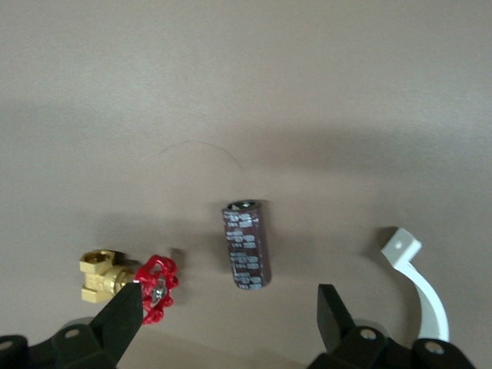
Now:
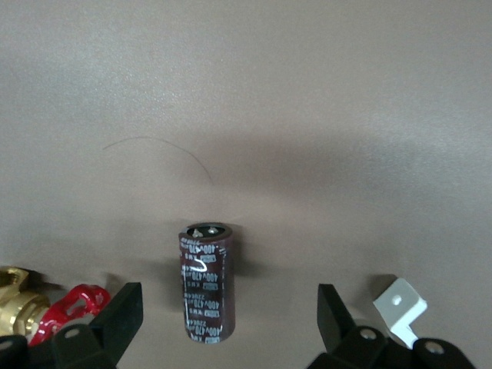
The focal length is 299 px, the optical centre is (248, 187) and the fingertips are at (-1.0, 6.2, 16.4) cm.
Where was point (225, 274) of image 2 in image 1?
[259, 235]
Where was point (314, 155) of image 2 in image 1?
[317, 138]
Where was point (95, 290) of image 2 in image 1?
[165, 259]
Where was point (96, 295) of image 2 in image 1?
[167, 262]
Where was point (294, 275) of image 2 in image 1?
[314, 234]
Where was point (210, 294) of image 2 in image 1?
[250, 251]
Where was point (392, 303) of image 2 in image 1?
[395, 247]
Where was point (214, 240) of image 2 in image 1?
[248, 210]
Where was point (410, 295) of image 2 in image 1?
[408, 239]
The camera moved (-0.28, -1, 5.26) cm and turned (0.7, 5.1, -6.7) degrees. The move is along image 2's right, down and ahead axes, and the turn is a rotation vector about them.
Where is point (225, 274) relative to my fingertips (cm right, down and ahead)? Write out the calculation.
Same point in image 1: (259, 235)
Lens distortion: small
Without the rotation = (259, 235) rotated by (-0.7, -5.1, 6.7) degrees = (227, 238)
Shift in y = 238 - 274 = -36 px
Pixels from centre = 238 - 187 = 51 px
Depth = (focal length * move down - pixels from centre * move ahead) / shift = (299 * (-1) - 51 * 5.26) / (-36) = (-299 - 268.26) / (-36) = -567.26 / (-36) = 15.8 cm
Right of the camera = (x - centre x) * depth / focal length = (225 - 248) * 15.8 / 299 = -1.2 cm
Down from the camera = (y - centre y) * depth / focal length = (274 - 187) * 15.8 / 299 = 4.6 cm
Offset = (right, down, depth) - fingertips = (-1.2, 4.6, 15.8) - (-1.0, 6.2, 16.4) = (-0.2, -1.6, -0.6) cm
Between the fingers? maybe
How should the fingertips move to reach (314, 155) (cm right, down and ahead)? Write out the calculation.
Same point in image 1: (317, 138)
Lens distortion: small
Without the rotation = (317, 138) rotated by (-0.7, -5.1, 6.7) degrees = (294, 149)
Shift in x = 294 - 314 = -20 px
Pixels from centre = 294 - 248 = 46 px
Depth = (focal length * move right - pixels from centre * move ahead) / shift = (299 * (-0.28) - 46 * 5.26) / (-20) = (-83.72 - 241.96) / (-20) = -325.68 / (-20) = 16.3 cm
Right of the camera = (x - centre x) * depth / focal length = (314 - 248) * 16.3 / 299 = 3.6 cm
Down from the camera = (y - centre y) * depth / focal length = (155 - 187) * 16.3 / 299 = -1.7 cm
Offset = (right, down, depth) - fingertips = (3.6, -1.7, 16.3) - (-1.0, 6.2, 16.4) = (4.6, -7.9, -0.1) cm
Between the fingers? no
